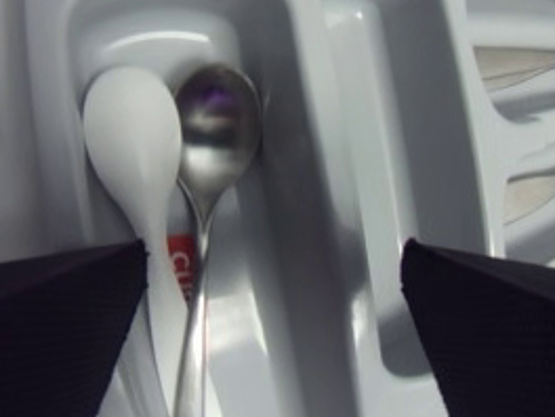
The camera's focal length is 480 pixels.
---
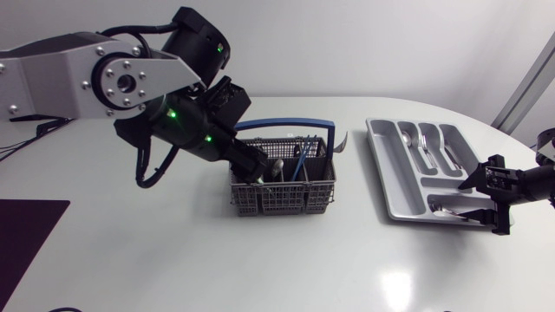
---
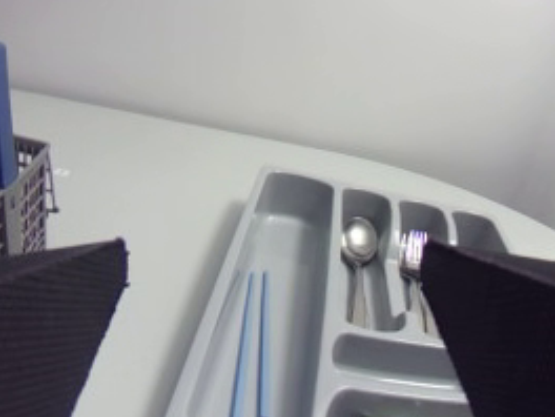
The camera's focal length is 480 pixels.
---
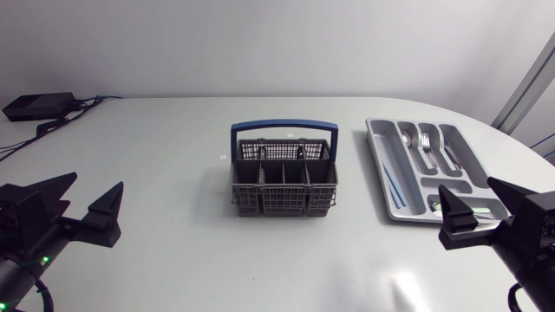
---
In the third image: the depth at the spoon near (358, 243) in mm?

504

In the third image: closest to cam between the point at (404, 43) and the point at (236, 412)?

point at (236, 412)

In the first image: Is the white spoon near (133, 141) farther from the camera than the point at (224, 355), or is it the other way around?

point at (224, 355)

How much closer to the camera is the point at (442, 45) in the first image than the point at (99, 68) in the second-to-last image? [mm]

627

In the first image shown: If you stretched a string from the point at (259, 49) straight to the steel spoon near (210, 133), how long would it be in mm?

28

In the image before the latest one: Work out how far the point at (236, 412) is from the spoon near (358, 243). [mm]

253

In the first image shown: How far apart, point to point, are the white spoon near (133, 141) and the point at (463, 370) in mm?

97

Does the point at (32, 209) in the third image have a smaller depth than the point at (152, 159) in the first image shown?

No

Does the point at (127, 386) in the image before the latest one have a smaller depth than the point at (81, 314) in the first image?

No

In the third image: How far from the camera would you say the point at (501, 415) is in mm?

77

